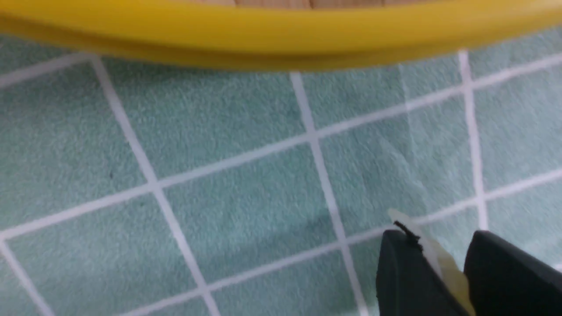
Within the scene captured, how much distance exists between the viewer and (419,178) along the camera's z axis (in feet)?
0.42

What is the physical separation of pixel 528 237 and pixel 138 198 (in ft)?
0.44

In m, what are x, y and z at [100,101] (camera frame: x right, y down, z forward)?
(-0.049, -0.017, 0.107)

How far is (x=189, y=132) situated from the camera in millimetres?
113

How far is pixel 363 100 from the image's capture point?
117 millimetres

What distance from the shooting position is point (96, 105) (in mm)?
107

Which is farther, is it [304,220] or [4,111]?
[304,220]

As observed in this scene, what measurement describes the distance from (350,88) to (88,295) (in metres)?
0.10

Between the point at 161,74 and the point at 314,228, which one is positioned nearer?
the point at 161,74

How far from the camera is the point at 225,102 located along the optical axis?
11.2 cm

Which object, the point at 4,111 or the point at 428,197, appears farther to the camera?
the point at 428,197

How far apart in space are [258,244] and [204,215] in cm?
2.0

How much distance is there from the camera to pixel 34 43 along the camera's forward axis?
0.10 metres

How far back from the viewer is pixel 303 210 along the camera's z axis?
4.94 inches

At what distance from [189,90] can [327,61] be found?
3.8cm

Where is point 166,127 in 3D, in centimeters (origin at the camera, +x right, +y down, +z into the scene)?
(-3.3, -1.0, 11.1)

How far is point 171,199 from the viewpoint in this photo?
0.12m

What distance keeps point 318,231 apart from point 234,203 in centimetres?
2.9

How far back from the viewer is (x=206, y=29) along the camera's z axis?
92 millimetres

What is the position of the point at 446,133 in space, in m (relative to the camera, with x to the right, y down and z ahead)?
(0.051, -0.009, 0.125)
